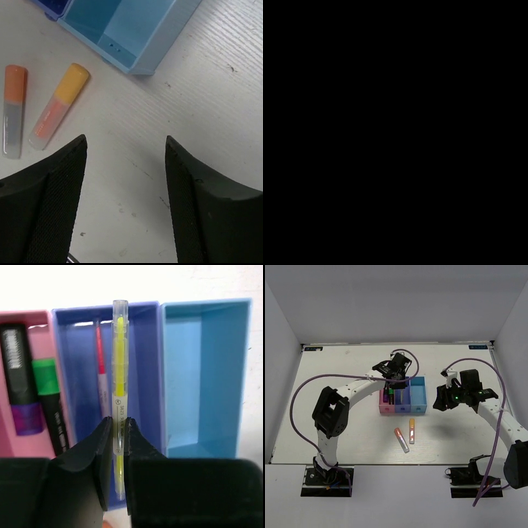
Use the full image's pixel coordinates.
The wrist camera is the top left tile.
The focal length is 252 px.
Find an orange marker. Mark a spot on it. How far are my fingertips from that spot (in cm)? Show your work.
Where the fingertips would meet: pixel (125, 141), depth ≈ 14.9 cm
Orange marker: pixel (57, 104), depth ≈ 28.1 cm
Ahead = object depth - fingertip depth = 28.1 - 14.9 = 13.2 cm
Right of the fingertips ≈ -8.2 cm
Down from the fingertips ≈ -2.6 cm
Distance = √(ahead² + right² + down²) = √(13.2² + (-8.2)² + (-2.6)²) = 15.8 cm
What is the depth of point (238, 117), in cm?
23.7
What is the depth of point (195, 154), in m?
0.254
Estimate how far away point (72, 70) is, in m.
0.267
